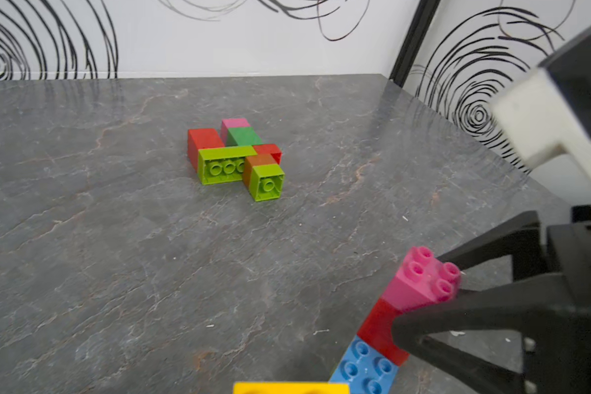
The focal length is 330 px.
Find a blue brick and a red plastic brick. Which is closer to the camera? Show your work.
Blue brick: at (363, 369), depth ≈ 19.9 cm
Red plastic brick: at (201, 138), depth ≈ 37.9 cm
Compare the depths: 19.9 < 37.9
Answer: blue brick
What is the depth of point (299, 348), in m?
0.267
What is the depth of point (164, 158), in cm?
39.1
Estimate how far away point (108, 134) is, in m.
0.397
